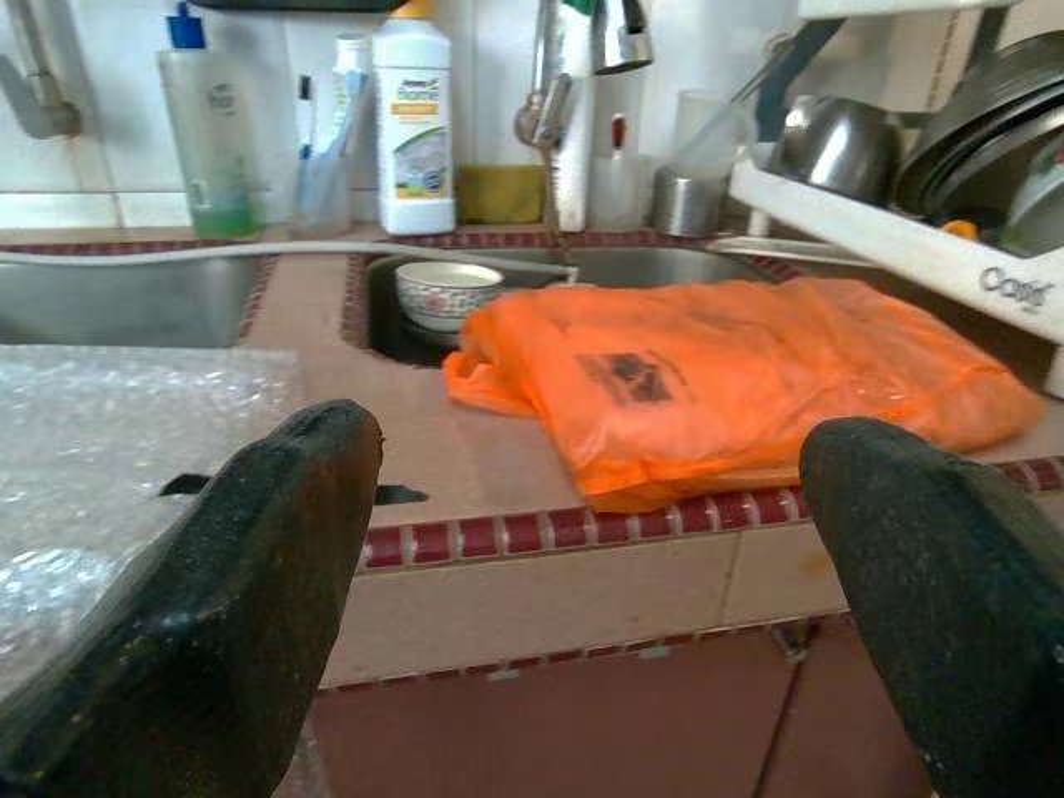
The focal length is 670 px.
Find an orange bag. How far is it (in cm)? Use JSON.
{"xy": [730, 391], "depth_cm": 31.3}
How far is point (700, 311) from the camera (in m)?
0.409
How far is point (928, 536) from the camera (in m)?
0.072
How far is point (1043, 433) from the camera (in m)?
0.382
